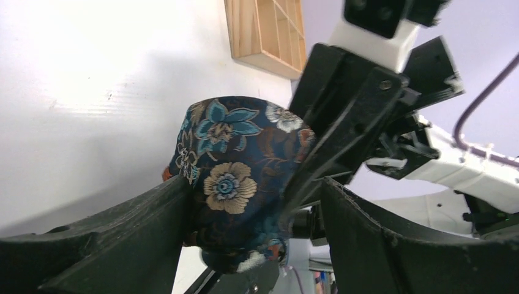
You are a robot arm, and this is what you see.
find the forward offset of the fabric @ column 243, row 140 from the fingertips along the gripper's pointing direction
Round it.
=> About 0.01 metres, forward only.
